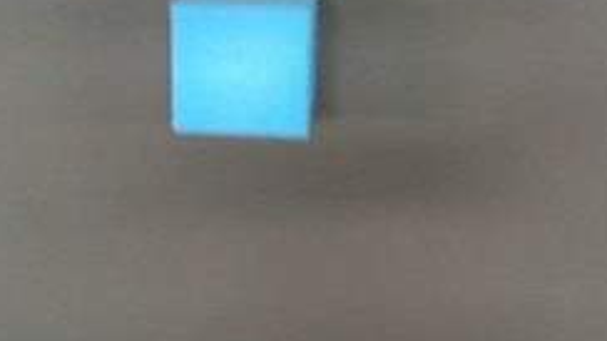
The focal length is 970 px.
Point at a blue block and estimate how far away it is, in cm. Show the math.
Pixel: (242, 58)
Opposite edges: (170, 57), (317, 62)
Size in the image = sqrt((317 - 170)^2 + (62 - 57)^2) = 147 px
Physical size: about 6.4 cm
Distance = focal length * physical size / size in the image = 970 * 6.4 / 147 = 42.2 cm
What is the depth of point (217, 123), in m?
0.43
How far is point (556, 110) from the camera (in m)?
0.48
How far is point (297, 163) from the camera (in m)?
0.49
